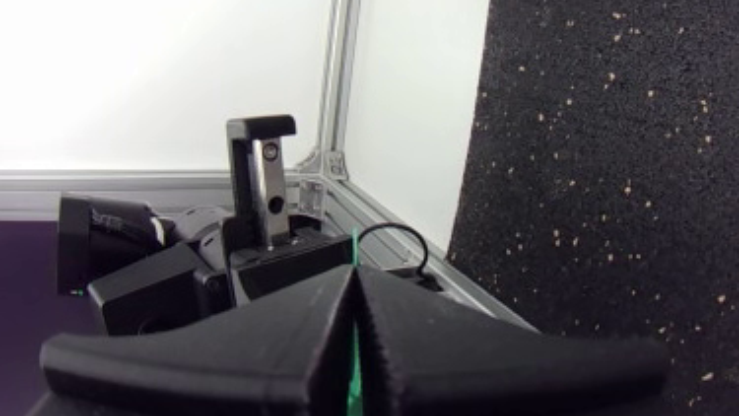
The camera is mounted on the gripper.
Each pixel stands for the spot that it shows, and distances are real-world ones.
What distance is there between point (207, 194) and point (26, 81)? Answer: 37.8 cm
Between point (339, 48) and point (142, 38), what's the distance? Answer: 34.1 cm
What's the range from the camera to point (52, 46)? Answer: 55.7 cm
does point (142, 38) sit closer to the lens than point (339, 48) does
(Y/N) Answer: Y
Which is nearer in depth, point (440, 150) or point (207, 194)? Answer: Point (440, 150)
What is the distance between point (52, 46) and point (34, 156), measured point to point? Answer: 19.2 cm
Is the camera more than 44 cm away from point (34, 156)? (Y/N) Answer: Y
